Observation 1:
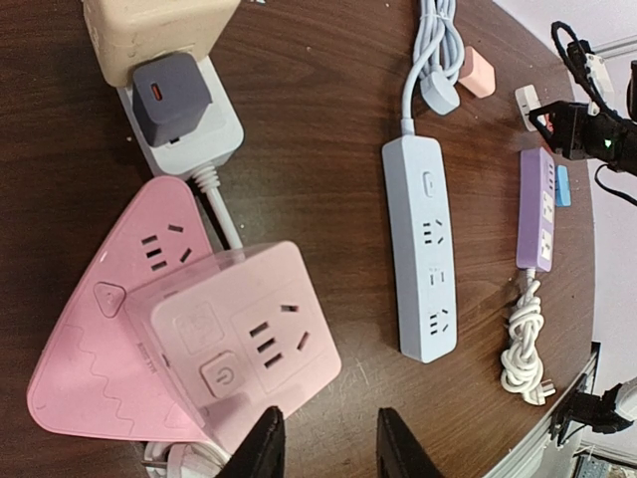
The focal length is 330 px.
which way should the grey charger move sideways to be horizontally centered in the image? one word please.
right
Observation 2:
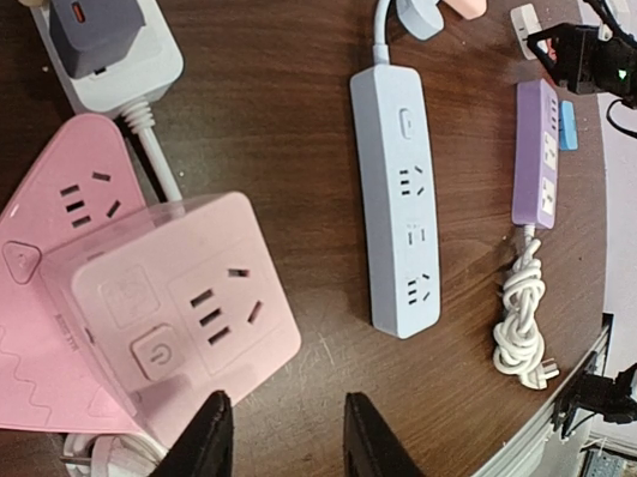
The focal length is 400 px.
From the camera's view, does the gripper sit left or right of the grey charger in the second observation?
right
